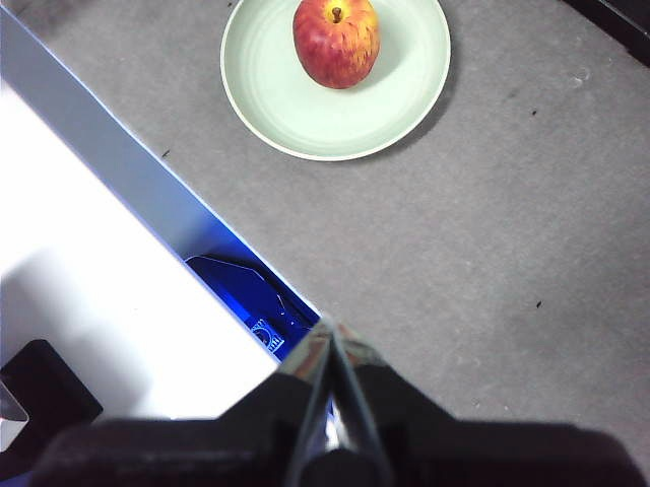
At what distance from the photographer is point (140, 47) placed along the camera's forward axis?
44.1 cm

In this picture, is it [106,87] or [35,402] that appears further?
[106,87]

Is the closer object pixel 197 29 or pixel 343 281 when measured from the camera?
pixel 343 281

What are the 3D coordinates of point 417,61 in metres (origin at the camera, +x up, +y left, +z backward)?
(0.162, -0.076, -0.412)

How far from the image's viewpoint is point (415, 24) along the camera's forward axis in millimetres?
415

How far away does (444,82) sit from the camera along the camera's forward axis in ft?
1.267

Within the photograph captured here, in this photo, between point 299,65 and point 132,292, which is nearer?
point 132,292

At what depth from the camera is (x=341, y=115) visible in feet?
1.359

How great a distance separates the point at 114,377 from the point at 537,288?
1.165 ft

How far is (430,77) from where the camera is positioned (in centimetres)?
39.8

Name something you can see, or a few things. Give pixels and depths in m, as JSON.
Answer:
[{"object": "apple", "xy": [335, 40], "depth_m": 0.353}, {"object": "plate", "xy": [305, 112], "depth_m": 0.418}]

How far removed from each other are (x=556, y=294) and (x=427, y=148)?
0.162 meters

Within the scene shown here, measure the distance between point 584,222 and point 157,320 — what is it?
0.364m

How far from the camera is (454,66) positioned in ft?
1.362

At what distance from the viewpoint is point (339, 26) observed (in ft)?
1.154

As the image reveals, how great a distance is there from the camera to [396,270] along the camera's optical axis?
1.265 feet

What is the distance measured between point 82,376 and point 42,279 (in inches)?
3.67

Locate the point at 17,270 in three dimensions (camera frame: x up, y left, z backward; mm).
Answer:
(-25, 277, -404)
